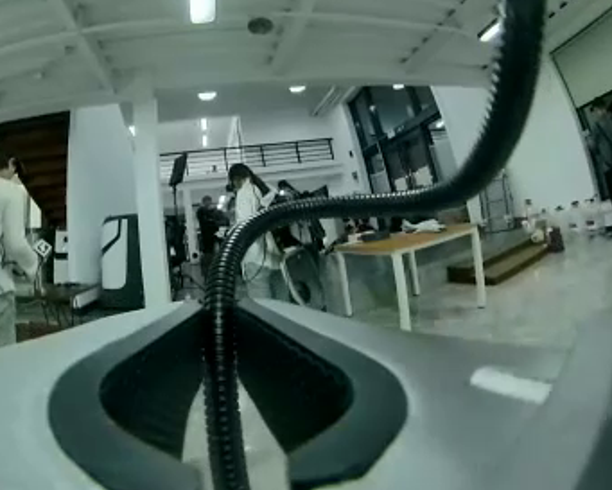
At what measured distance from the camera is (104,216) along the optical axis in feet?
8.665

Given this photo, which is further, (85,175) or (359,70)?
(359,70)

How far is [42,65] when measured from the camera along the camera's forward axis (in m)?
1.374

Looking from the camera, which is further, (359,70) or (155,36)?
(359,70)

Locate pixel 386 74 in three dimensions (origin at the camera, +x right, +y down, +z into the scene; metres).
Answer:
(1.185, -2.110, 3.191)

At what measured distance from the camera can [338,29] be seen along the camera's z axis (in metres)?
2.355

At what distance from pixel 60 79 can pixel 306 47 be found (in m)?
2.807

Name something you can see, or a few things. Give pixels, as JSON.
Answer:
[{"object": "black ribbed hose", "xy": [230, 446]}]

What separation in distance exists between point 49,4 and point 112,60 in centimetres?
89.7

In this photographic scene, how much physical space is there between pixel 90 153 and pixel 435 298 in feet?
13.779

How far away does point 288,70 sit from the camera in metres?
2.683

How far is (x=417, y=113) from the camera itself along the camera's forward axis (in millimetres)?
6039

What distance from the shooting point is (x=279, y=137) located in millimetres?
6713

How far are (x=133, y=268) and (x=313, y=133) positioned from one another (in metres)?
6.006

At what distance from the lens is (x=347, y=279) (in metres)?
3.085

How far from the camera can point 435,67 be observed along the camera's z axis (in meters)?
3.537

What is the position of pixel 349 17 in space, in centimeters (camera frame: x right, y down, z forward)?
(54.8, -200.0, 200.4)

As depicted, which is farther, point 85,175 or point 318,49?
point 318,49
